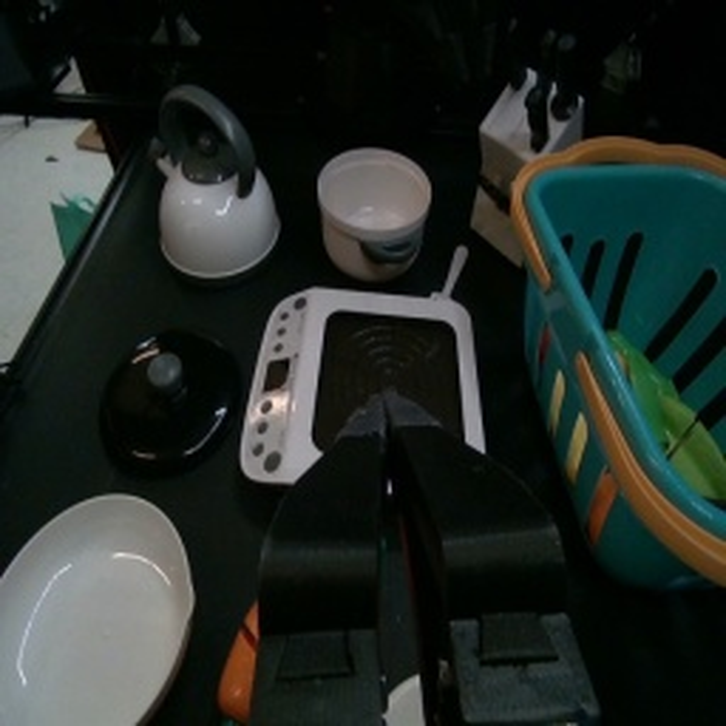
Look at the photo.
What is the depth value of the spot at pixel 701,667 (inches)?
It's about 11.5 inches away.

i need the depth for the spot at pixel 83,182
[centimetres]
That's 170.7 centimetres.

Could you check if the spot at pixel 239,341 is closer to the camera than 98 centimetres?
Yes.

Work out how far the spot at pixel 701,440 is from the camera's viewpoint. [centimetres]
36.4 centimetres from the camera.

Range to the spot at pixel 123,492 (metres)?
The depth is 0.334 metres.

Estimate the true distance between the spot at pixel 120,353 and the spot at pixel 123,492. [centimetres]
My estimate is 11.8 centimetres.

